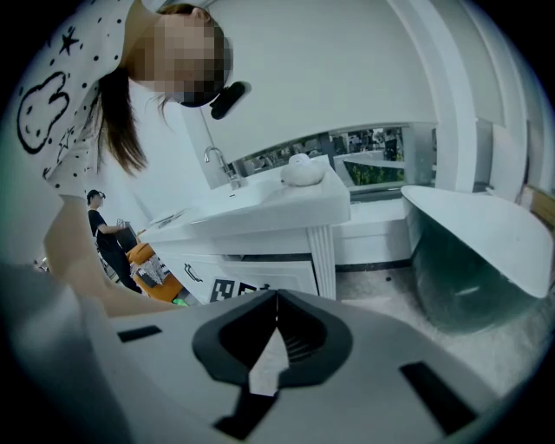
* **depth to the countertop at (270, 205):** 217 millimetres
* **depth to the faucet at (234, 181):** 695 millimetres
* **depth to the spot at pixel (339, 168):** 1359 millimetres
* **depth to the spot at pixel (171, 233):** 367 millimetres
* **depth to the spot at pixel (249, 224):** 248 millimetres
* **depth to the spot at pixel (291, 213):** 212 millimetres
